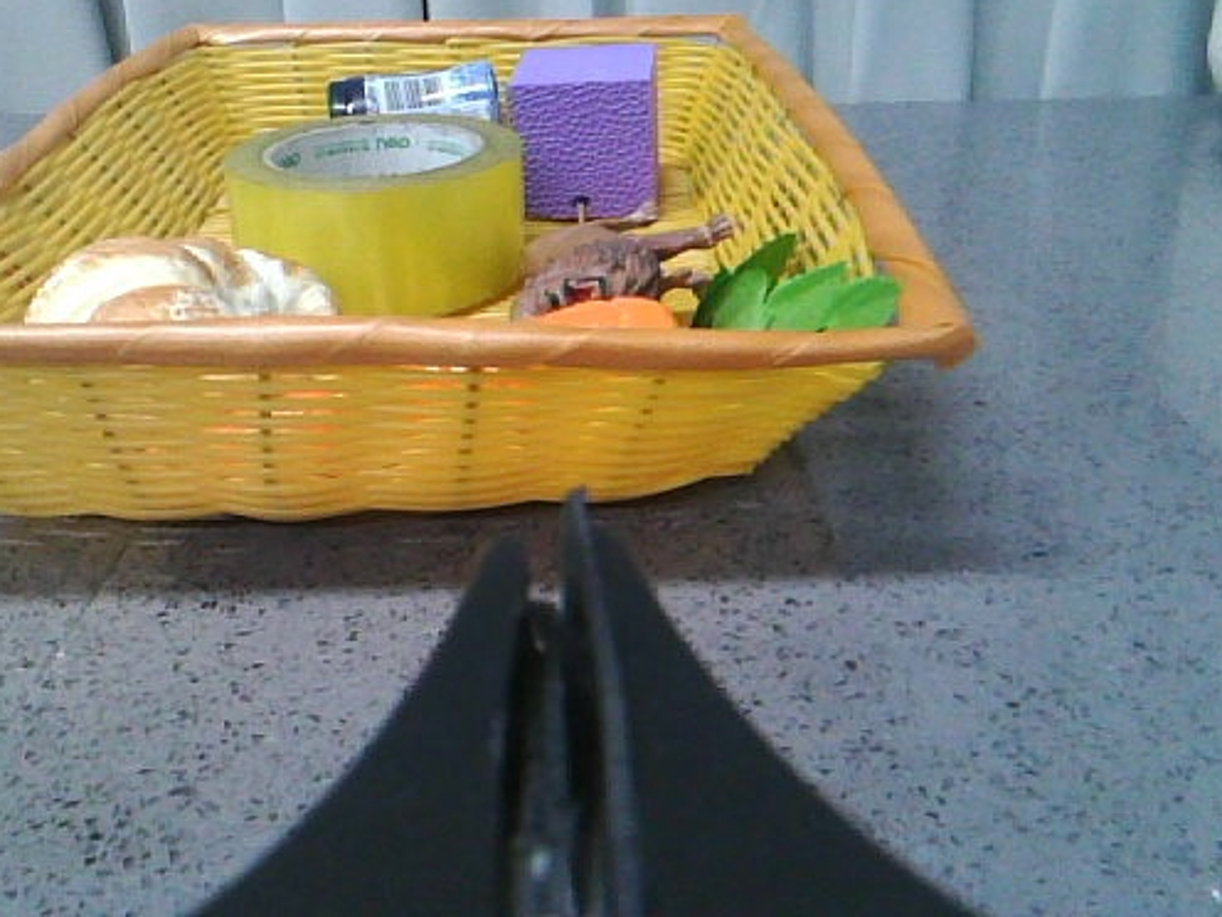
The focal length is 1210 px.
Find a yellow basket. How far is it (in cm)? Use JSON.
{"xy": [346, 412], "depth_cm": 26.8}
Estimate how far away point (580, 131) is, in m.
0.501
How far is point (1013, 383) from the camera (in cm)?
38.3
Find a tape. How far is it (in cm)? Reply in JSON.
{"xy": [373, 210], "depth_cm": 40.5}
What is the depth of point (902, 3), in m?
0.730
